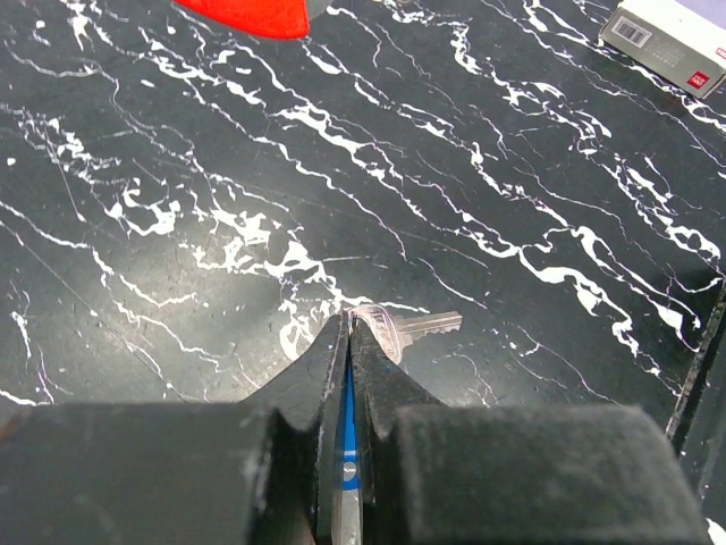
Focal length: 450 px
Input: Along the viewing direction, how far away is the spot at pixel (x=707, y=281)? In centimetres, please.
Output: 32.2 centimetres
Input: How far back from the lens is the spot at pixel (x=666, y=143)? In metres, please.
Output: 0.381 metres
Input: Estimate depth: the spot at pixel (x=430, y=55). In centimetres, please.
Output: 37.9 centimetres
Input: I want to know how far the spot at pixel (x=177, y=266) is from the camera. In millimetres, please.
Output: 260 millimetres
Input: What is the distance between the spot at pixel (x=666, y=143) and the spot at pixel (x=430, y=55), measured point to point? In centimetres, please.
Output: 21.8 centimetres
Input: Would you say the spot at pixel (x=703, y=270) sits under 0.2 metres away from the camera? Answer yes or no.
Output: no
